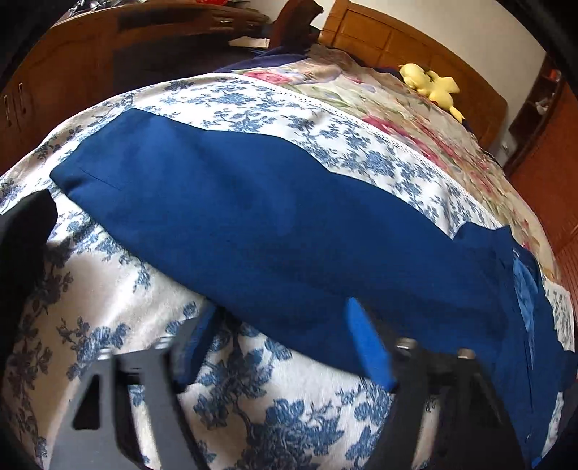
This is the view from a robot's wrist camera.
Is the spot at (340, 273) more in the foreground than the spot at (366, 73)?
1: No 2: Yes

2

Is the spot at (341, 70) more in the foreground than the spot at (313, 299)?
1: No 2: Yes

1

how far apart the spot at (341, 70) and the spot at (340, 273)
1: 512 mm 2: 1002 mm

2

